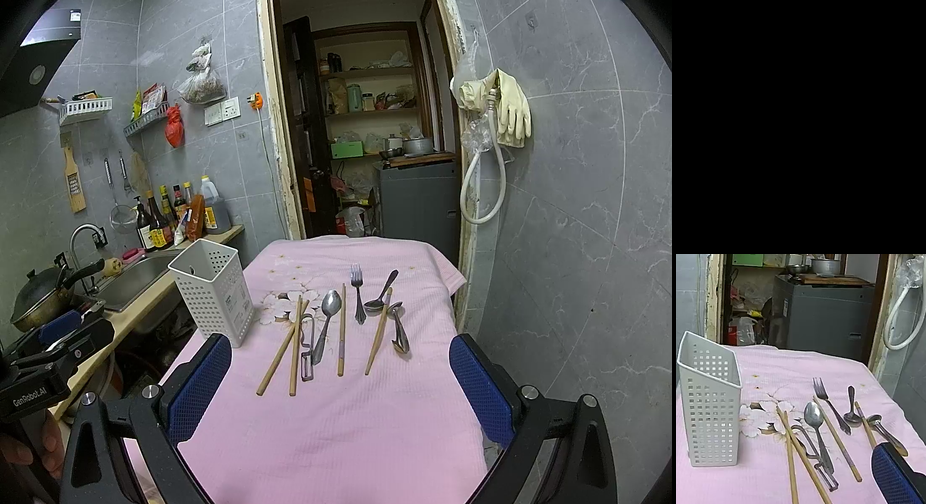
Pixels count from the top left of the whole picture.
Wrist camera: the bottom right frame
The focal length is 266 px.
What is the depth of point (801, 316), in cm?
133.8
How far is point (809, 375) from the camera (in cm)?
64.4
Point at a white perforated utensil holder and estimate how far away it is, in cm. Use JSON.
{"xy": [709, 411], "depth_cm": 31.9}
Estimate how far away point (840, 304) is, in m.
1.341
